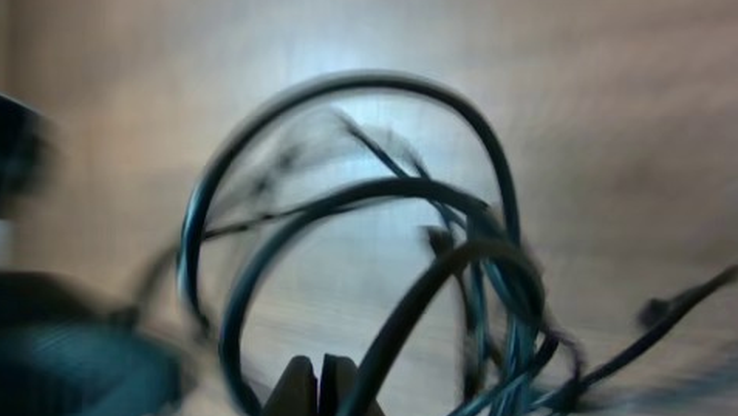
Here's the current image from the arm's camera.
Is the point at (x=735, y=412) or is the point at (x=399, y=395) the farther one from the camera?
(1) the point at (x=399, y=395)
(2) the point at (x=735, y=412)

1

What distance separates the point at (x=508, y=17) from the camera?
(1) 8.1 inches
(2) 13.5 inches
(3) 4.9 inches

2

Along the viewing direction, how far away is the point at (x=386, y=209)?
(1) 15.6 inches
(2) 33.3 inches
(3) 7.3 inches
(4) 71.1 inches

1

